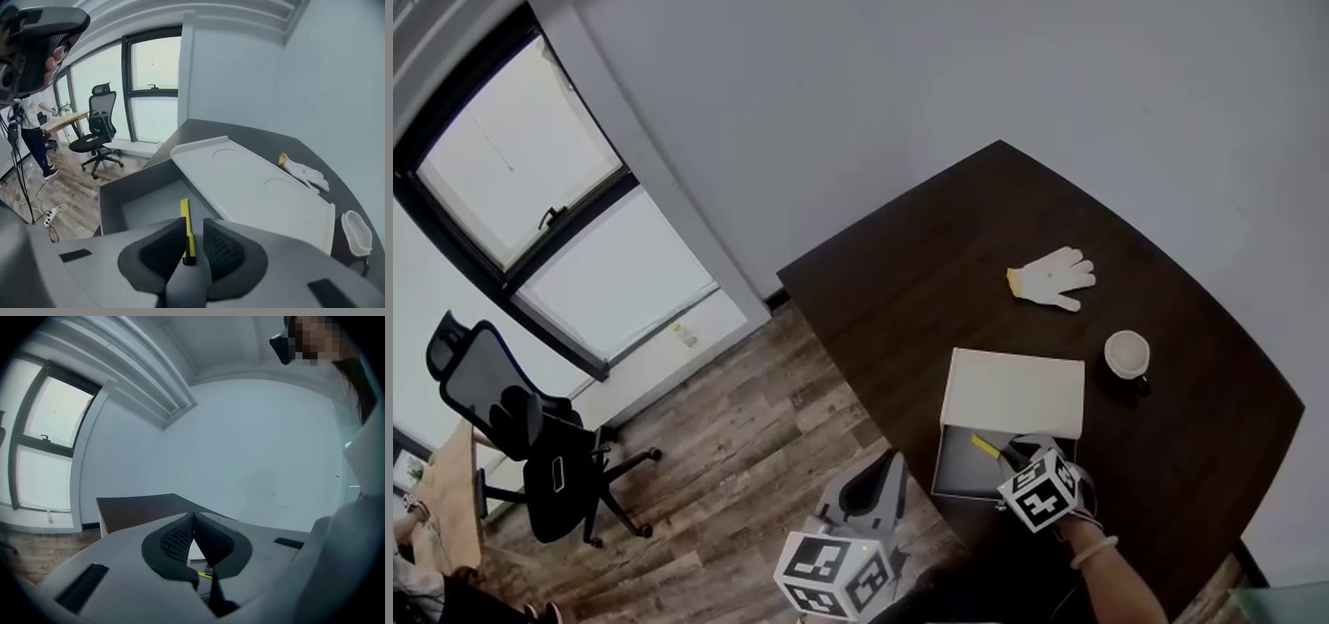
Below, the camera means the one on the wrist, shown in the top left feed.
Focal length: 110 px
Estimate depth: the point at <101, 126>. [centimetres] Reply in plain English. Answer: Along the camera's viewing axis, the point at <101, 126> is 138.0 centimeters out.
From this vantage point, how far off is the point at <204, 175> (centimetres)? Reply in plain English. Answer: The point at <204, 175> is at a depth of 15.4 centimeters.
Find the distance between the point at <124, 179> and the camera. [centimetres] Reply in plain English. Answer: Seen from the camera, the point at <124, 179> lies at a depth of 15.7 centimeters.
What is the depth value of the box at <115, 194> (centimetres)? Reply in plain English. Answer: From where the picture was taken, the box at <115, 194> is about 15.5 centimeters away.
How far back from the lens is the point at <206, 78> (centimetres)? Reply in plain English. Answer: Relative to the camera, the point at <206, 78> sits at a depth of 111.0 centimeters.
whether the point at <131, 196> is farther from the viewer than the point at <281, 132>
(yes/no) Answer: no
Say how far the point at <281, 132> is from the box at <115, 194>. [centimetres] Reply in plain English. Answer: The distance separating the point at <281, 132> and the box at <115, 194> is roughly 121.6 centimeters.
